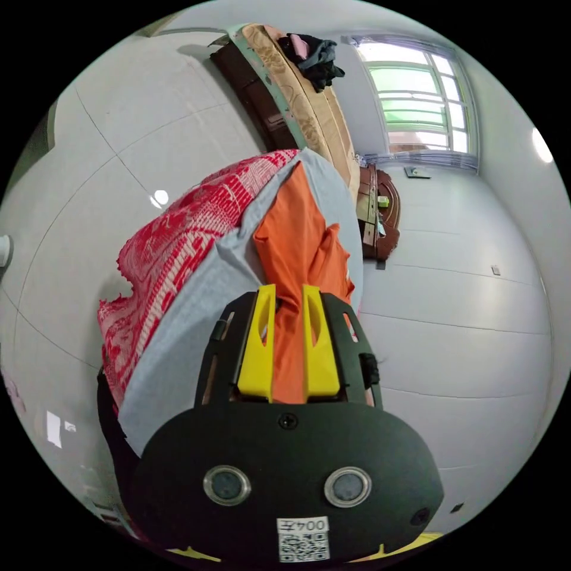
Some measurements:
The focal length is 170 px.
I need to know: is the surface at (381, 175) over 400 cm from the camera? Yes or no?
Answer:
no
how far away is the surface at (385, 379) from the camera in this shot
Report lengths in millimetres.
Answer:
about 1086 mm
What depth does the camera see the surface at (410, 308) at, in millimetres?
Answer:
about 1260 mm
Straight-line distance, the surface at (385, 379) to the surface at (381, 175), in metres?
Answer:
about 3.282 m
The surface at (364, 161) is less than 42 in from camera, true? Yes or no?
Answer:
no
